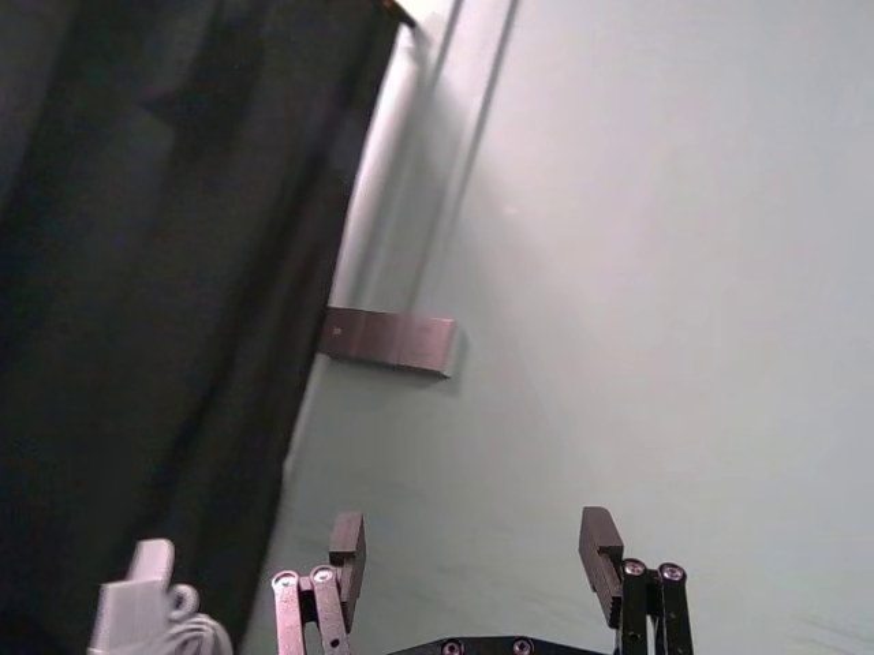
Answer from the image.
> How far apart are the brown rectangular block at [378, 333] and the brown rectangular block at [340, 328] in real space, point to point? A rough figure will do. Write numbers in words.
eighty-three millimetres
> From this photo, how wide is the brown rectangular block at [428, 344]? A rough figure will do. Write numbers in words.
eighty-three millimetres
